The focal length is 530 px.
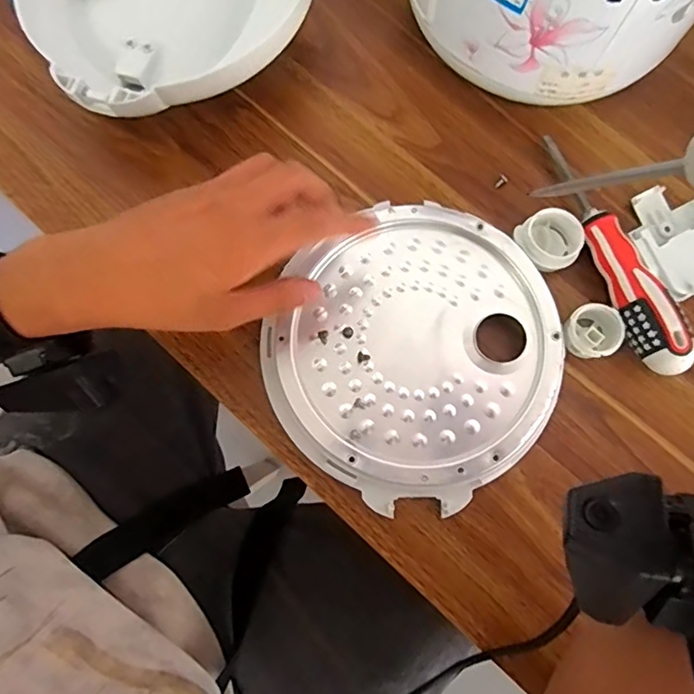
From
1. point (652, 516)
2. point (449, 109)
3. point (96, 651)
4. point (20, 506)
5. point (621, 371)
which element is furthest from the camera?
point (20, 506)

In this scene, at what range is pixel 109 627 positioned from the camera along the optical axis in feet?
1.099

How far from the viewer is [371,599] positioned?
0.485 metres

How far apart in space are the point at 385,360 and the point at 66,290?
188 mm

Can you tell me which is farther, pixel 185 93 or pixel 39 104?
pixel 39 104

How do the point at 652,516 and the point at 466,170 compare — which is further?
the point at 466,170

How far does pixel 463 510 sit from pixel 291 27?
33.7 cm

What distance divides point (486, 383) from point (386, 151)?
18.4cm

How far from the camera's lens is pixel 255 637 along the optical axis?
0.445 metres

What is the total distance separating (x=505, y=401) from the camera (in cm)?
34.3

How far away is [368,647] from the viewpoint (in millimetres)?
466

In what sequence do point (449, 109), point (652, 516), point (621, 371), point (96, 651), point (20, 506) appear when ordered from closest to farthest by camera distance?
point (652, 516)
point (96, 651)
point (621, 371)
point (449, 109)
point (20, 506)

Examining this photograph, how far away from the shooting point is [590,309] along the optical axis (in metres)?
0.351

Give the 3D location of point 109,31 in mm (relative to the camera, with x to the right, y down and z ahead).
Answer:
(-164, -219, 370)

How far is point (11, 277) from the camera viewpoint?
0.864ft

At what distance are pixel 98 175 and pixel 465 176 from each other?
0.269 meters

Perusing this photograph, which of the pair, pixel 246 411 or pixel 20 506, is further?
pixel 20 506

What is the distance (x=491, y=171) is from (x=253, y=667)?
441 millimetres

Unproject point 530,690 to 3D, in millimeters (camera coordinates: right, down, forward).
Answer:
(105, 196, 303)

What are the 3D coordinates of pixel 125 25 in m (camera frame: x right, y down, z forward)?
(-0.154, -0.224, 0.372)

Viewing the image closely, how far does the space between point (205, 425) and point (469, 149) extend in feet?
1.215

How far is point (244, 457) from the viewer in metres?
1.046

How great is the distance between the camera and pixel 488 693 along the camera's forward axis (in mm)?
485
